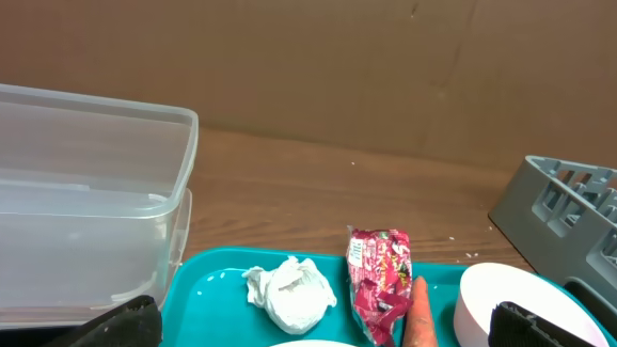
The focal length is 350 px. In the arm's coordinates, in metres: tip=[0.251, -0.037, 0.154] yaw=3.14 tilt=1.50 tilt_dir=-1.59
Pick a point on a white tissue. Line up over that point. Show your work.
White tissue: at (288, 289)
Going straight down, the gripper lands: below the image
Error right in the image: about 0.002 m
Error up in the image: about 0.139 m
Image right, in the arm's axes = (cos(yaw), sin(yaw)) = (cos(3.14), sin(3.14)) = (-1.000, 0.002)
Image up, in the arm's axes = (-sin(yaw), cos(yaw)) = (-0.002, -1.000)
Move = error right * image right + error up * image up = 0.002 * (-1.000, 0.002) + 0.139 * (-0.002, -1.000) = (-0.002, -0.139) m
Goal = tip + move = (0.251, -0.037) + (-0.002, -0.139) = (0.249, -0.176) m
Length of the move = sqrt((-0.002)^2 + (-0.139)^2) = 0.139 m
Lined up before the move (within 0.02 m)? 0.139 >= 0.02, so no
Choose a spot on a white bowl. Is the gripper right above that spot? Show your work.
White bowl: at (494, 283)
Going straight down, the gripper lands: below the image
Error right in the image: about 0.202 m
Error up in the image: about 0.182 m
Image right, in the arm's axes = (cos(yaw), sin(yaw)) = (cos(3.14), sin(3.14)) = (-1.000, 0.002)
Image up, in the arm's axes = (-sin(yaw), cos(yaw)) = (-0.002, -1.000)
Move = error right * image right + error up * image up = 0.202 * (-1.000, 0.002) + 0.182 * (-0.002, -1.000) = (-0.202, -0.182) m
Goal = tip + move = (0.251, -0.037) + (-0.202, -0.182) = (0.049, -0.219) m
Length of the move = sqrt((-0.202)^2 + (-0.182)^2) = 0.272 m
Lined up (within 0.02 m)? 0.272 >= 0.02, so no
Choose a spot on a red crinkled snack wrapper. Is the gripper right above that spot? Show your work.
Red crinkled snack wrapper: at (379, 252)
Going straight down, the gripper lands: below the image
Error right in the image: about 0.087 m
Error up in the image: about 0.204 m
Image right, in the arm's axes = (cos(yaw), sin(yaw)) = (cos(3.14), sin(3.14)) = (-1.000, 0.002)
Image up, in the arm's axes = (-sin(yaw), cos(yaw)) = (-0.002, -1.000)
Move = error right * image right + error up * image up = 0.087 * (-1.000, 0.002) + 0.204 * (-0.002, -1.000) = (-0.087, -0.204) m
Goal = tip + move = (0.251, -0.037) + (-0.087, -0.204) = (0.164, -0.241) m
Length of the move = sqrt((-0.087)^2 + (-0.204)^2) = 0.222 m
Lined up (within 0.02 m)? 0.222 >= 0.02, so no
